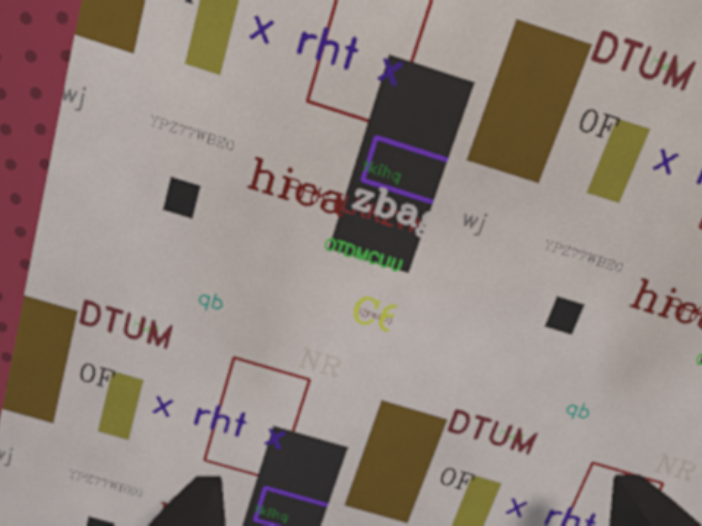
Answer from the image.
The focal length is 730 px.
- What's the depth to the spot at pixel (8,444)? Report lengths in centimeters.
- 19.8 centimeters
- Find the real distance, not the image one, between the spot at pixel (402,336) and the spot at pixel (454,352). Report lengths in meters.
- 0.014 meters
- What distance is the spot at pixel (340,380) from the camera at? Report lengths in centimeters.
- 19.0 centimeters
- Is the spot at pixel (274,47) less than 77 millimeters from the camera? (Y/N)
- N
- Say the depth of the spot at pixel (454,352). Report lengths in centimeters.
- 18.7 centimeters
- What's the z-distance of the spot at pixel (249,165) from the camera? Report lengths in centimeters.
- 17.5 centimeters
